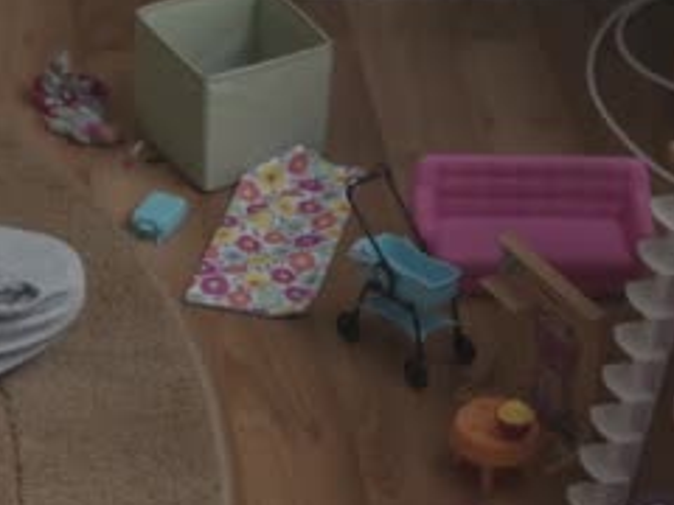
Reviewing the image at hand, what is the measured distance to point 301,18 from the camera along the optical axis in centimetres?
218

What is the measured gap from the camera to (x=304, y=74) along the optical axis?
6.97 feet

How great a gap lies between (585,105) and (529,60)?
91 mm

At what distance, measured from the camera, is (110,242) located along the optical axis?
200 centimetres

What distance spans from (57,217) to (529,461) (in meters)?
0.46

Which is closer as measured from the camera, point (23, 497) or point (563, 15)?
point (23, 497)

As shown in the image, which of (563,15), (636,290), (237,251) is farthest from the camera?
(563,15)

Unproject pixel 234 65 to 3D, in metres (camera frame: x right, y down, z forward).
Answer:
(-0.10, -0.18, 2.28)

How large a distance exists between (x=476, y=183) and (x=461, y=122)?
7.7 inches

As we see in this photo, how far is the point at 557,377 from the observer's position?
187cm

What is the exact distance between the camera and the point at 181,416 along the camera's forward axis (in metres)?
1.81

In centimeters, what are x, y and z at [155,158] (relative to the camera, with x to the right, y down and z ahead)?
(-17, -9, 218)

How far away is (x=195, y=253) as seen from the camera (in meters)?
2.06

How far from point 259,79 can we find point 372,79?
0.79 feet

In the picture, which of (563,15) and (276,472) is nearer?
(276,472)

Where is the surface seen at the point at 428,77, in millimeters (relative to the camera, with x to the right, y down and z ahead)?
(89, -173, 2321)

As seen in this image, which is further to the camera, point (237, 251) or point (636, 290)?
point (237, 251)

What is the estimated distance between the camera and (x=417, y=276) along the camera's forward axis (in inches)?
76.1

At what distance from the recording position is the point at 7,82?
2278 mm

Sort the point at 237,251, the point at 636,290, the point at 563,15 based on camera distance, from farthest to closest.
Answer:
the point at 563,15 → the point at 237,251 → the point at 636,290

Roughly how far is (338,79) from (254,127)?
208 mm

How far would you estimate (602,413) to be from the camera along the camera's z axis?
1758 mm

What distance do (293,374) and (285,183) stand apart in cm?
25
